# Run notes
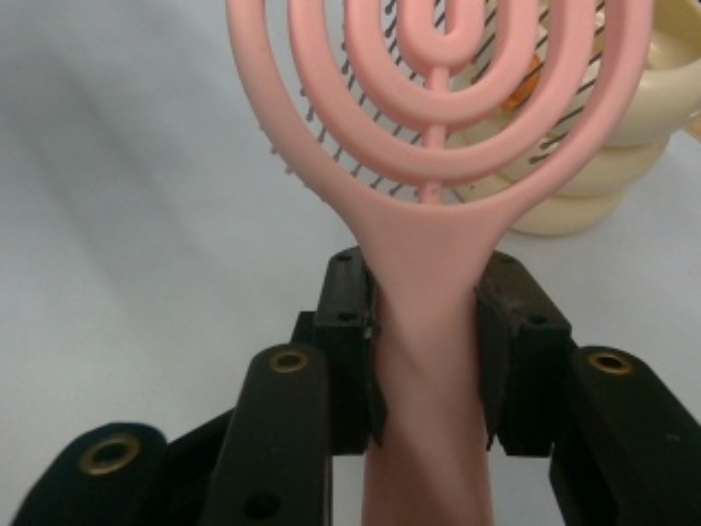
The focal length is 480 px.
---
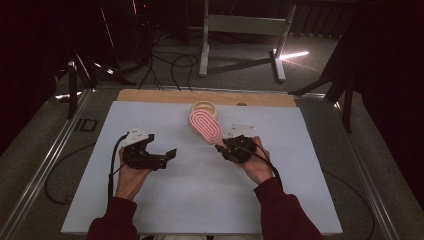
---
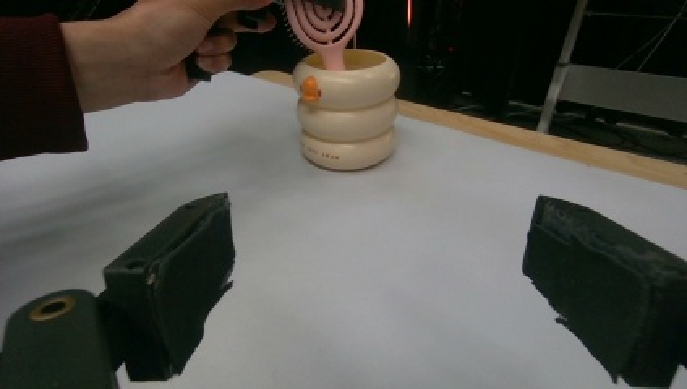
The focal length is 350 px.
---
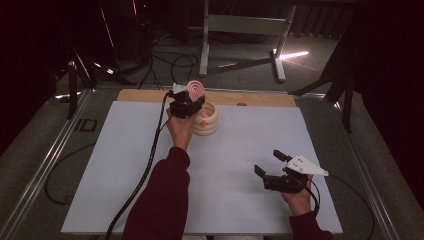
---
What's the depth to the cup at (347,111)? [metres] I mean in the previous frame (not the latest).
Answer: about 0.317 m
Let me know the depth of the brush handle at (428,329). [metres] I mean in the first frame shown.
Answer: about 0.084 m
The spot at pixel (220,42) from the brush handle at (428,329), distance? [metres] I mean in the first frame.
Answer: about 0.280 m
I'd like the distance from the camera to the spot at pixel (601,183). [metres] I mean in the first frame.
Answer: about 0.199 m
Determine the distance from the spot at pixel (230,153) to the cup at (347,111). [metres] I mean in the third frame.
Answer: about 0.156 m
